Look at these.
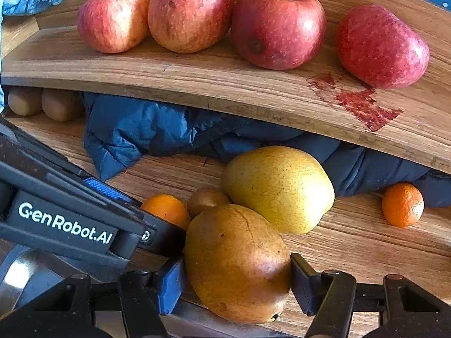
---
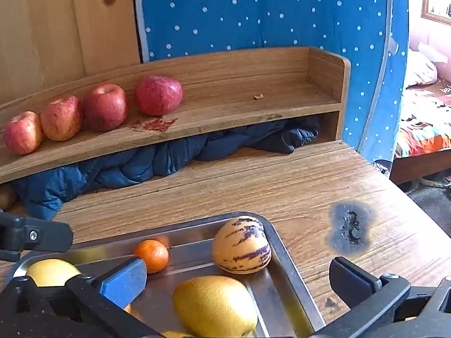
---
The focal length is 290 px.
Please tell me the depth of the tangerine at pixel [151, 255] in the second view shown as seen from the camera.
Its depth is about 252 millimeters.
